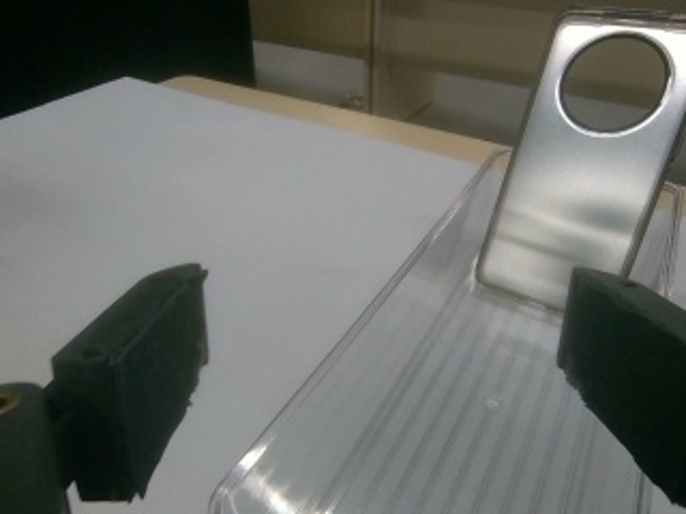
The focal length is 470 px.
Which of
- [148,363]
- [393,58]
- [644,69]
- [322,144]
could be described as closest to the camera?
[148,363]

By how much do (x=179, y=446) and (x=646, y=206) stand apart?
0.870 feet

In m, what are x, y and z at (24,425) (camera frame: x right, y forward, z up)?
(-0.039, 0.056, -0.020)

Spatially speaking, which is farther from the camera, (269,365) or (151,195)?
(151,195)

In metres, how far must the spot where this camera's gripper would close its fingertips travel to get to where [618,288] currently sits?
0.050

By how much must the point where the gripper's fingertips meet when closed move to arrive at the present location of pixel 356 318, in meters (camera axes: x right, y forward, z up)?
(0.000, 0.161, -0.029)

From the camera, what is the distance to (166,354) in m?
0.077

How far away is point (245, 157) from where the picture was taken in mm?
444

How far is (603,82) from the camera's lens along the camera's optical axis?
4.743 ft

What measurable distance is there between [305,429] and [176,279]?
5.94 inches

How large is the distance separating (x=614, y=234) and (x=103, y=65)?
142.3 centimetres

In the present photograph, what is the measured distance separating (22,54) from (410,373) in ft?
4.221

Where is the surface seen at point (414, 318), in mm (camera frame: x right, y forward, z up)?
(42, 271, -35)

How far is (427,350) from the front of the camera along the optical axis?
252mm

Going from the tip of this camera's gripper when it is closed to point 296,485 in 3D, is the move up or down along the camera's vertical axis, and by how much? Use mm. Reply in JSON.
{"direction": "down", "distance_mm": 90}

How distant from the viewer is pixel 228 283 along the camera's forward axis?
0.300 m

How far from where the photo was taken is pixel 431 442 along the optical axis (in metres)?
0.208

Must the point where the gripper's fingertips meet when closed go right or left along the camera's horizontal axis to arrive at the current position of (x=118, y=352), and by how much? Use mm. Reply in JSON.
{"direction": "left", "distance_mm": 39}

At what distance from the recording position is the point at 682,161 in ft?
5.948

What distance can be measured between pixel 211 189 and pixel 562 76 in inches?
10.87

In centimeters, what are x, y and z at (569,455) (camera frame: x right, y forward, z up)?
(10.0, 20.4, -8.7)

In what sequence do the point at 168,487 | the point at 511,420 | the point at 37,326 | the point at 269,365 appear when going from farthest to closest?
the point at 37,326
the point at 269,365
the point at 511,420
the point at 168,487

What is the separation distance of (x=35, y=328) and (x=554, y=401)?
11.45 inches

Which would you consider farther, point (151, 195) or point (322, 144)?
point (322, 144)

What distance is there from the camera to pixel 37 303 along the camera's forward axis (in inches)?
11.45

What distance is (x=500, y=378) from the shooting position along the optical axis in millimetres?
237
